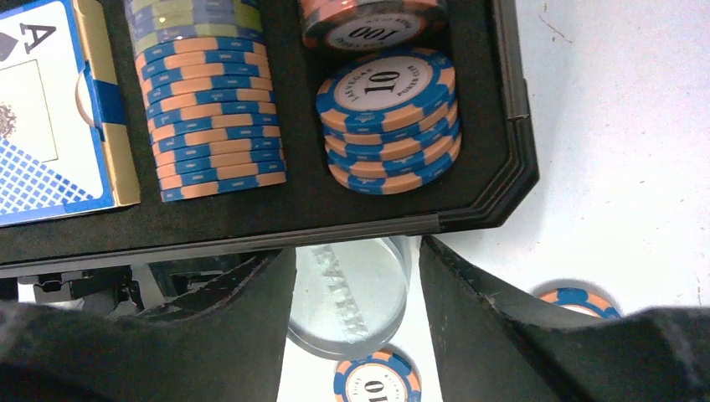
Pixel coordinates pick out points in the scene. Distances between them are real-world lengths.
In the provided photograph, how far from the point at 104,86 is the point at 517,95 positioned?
0.119 meters

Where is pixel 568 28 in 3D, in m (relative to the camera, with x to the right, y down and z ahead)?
(0.078, -0.064, 0.132)

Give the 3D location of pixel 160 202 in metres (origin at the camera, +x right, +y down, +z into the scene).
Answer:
(-0.063, 0.000, 0.114)

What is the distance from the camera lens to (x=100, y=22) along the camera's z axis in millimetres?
109

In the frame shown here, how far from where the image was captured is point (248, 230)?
0.358 feet

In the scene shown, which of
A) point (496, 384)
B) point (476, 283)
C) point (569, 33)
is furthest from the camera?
point (569, 33)

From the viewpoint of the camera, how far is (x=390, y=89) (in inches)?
3.83

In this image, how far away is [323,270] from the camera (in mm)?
160

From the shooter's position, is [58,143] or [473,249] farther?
[473,249]

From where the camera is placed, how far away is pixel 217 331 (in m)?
0.066

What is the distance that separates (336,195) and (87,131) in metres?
0.079

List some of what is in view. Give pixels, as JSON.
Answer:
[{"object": "clear button", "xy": [352, 305]}]

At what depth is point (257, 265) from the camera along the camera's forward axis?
0.106 meters

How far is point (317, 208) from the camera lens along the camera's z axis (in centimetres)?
10.4

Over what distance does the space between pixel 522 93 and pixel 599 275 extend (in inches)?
3.55

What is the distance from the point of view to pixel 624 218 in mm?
134

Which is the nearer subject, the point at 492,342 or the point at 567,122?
the point at 492,342

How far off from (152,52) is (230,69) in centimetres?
2.0
